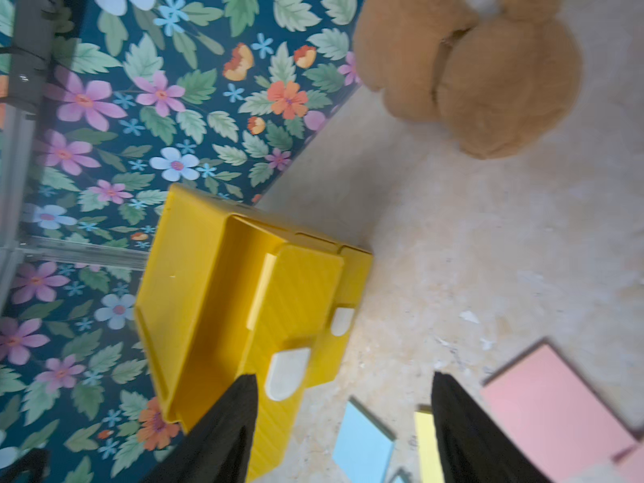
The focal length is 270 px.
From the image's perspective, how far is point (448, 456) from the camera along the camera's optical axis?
0.274 feet

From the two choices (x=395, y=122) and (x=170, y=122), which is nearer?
(x=395, y=122)

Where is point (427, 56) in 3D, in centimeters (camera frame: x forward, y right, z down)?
(26.1, 10.6, -17.3)

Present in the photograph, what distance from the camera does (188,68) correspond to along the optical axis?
44.8 centimetres

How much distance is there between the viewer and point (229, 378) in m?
0.307

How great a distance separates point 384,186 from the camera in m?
0.399

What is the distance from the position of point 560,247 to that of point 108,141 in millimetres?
695

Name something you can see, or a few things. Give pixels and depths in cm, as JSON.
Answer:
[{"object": "white tab handle", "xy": [286, 371], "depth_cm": 21.0}, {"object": "brown teddy", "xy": [472, 74], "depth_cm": 22.5}, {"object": "yellow drawer", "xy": [188, 293], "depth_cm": 27.3}]

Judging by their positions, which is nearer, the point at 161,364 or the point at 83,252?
the point at 161,364

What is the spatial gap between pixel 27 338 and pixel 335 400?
0.654m

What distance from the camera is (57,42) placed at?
385mm

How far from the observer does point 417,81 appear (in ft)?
0.913

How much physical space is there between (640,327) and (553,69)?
0.651 feet

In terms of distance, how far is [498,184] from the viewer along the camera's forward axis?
0.288 meters

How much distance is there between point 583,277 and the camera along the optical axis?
8.94 inches

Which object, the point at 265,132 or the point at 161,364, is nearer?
the point at 161,364

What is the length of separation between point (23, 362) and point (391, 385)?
0.720 meters

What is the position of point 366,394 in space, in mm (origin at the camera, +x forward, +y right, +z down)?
(365, 61, 191)
